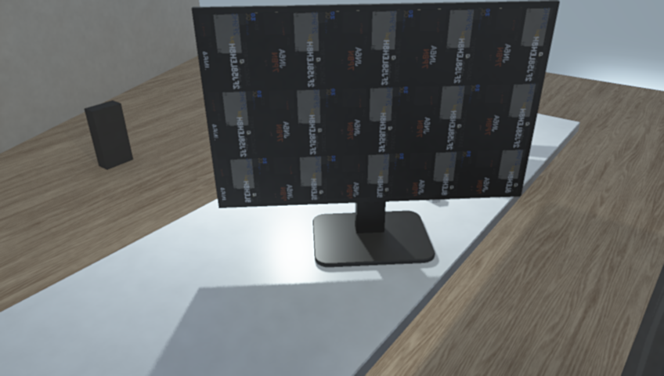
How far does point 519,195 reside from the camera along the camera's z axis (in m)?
0.932

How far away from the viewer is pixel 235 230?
3.254 ft

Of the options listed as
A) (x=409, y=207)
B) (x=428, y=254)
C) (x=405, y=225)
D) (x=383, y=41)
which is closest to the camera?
(x=383, y=41)

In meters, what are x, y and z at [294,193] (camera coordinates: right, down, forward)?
(-0.067, 0.011, 0.900)

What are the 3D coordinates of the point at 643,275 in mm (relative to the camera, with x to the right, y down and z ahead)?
(1434, 402, 2307)

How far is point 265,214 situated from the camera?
3.429ft

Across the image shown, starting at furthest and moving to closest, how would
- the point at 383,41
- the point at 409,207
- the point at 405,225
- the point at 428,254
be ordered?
the point at 409,207, the point at 405,225, the point at 428,254, the point at 383,41

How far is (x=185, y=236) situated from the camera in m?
0.974

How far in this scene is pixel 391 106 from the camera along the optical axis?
2.730 ft

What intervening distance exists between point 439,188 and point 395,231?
0.404 feet

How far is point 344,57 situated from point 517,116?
1.035 feet

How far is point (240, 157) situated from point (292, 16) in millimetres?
251

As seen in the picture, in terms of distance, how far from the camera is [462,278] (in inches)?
90.45

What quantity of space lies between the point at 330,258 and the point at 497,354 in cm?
129.4

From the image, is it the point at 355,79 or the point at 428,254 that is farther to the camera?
the point at 428,254

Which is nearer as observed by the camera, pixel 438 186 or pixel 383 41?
pixel 383 41

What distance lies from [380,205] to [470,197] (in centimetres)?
16.7

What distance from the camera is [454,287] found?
2.240m

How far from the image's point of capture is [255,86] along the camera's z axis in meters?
0.802

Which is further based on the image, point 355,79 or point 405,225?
point 405,225

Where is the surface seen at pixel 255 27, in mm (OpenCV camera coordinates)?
(-116, -244, 758)

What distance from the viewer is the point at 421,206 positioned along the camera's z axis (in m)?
1.068

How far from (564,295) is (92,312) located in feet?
6.538
